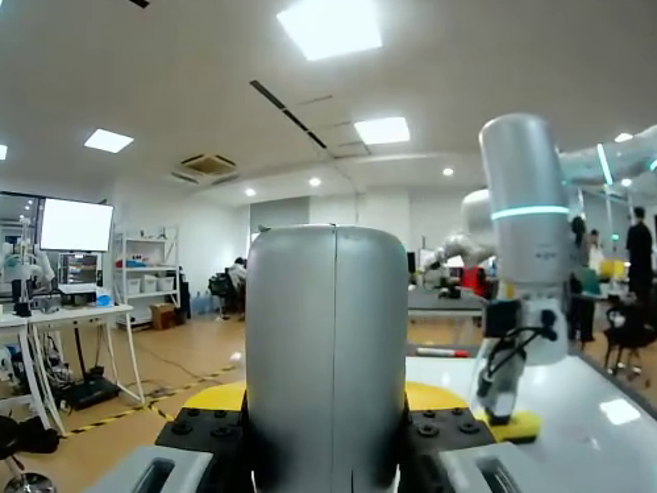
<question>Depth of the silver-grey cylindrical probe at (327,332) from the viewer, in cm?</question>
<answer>approx. 7.3 cm</answer>
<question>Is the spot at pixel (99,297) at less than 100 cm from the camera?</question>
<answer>no</answer>
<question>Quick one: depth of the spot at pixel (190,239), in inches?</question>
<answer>approx. 189.7 in</answer>
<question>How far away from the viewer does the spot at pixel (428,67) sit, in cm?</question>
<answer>approx. 193.1 cm</answer>
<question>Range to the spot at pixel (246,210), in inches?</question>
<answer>approx. 235.9 in</answer>
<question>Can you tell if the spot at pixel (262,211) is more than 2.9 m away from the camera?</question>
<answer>yes</answer>
